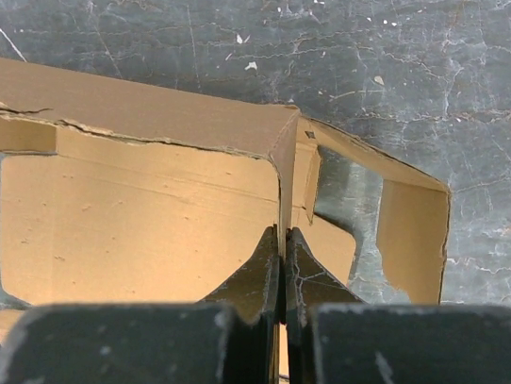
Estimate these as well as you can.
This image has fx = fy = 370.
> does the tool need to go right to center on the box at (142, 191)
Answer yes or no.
No.
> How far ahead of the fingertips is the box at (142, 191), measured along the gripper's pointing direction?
15.0 cm.
